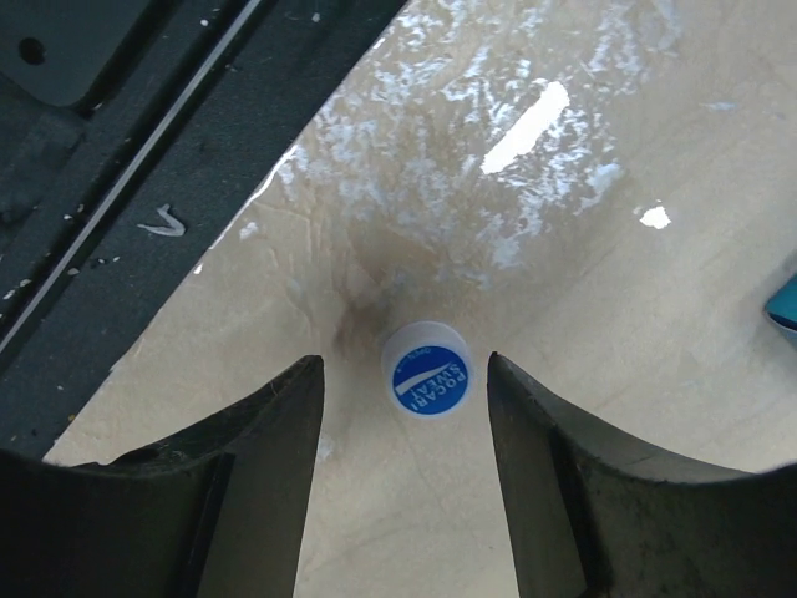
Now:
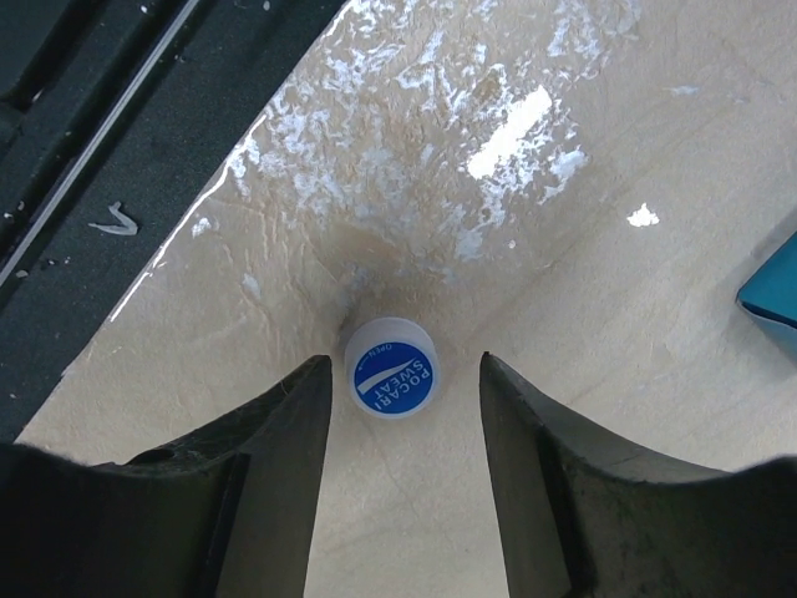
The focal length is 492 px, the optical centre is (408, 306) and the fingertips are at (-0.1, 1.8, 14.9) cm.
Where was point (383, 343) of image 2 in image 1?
[422, 347]
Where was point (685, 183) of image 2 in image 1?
[718, 197]
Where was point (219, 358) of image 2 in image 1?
[261, 357]
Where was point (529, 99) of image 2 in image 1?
[569, 112]
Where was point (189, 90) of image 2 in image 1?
[239, 97]
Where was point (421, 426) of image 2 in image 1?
[452, 427]
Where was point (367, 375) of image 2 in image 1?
[406, 377]
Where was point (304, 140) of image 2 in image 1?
[351, 149]
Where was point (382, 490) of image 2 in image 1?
[412, 487]
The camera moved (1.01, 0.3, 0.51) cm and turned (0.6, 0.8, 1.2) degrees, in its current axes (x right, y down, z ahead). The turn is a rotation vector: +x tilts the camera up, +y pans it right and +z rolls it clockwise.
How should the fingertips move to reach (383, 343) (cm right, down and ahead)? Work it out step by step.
In image 1: (422, 347)
Lens distortion: small
Corrected for the turn = (422, 347) rotated by (-0.6, -0.8, -1.2) degrees = (416, 352)
Parallax in x = 416 - 383 = 33 px
Pixels from centre = 416 - 408 = 8 px
Depth = (focal length × move right - pixels from centre × move ahead) / parallax = (492 × 1.01 - 8 × 0.51) / 33 = (496.92 - 4.08) / 33 = 492.84 / 33 = 14.9 cm
Right of the camera = (x - centre x) × depth / focal length = (383 - 408) × 14.9 / 492 = -0.8 cm
Down from the camera = (y - centre y) × depth / focal length = (343 - 306) × 14.9 / 492 = 1.1 cm
Offset = (right, down, depth) - fingertips = (-0.8, 1.1, 14.9) - (-0.1, 1.8, 14.9) = (-0.7, -0.7, 0.0) cm
Between the fingers? yes
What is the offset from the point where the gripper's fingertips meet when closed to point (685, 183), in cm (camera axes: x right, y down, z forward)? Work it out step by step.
In image 1: (718, 197)
Lens distortion: small
Corrected for the turn = (718, 197) rotated by (-0.6, -0.8, -1.2) degrees = (706, 197)
Parallax in x = 706 - 685 = 21 px
Pixels from centre = 706 - 408 = 298 px
Depth = (focal length × move right - pixels from centre × move ahead) / parallax = (492 × 1.01 - 298 × 0.51) / 21 = (496.92 - 151.98) / 21 = 344.94 / 21 = 16.4 cm
Right of the camera ≈ 9.4 cm
Down from the camera ≈ -4.1 cm
Offset = (right, down, depth) - fingertips = (9.4, -4.1, 16.4) - (-0.1, 1.8, 14.9) = (9.5, -5.9, 1.5) cm
Between the fingers? no
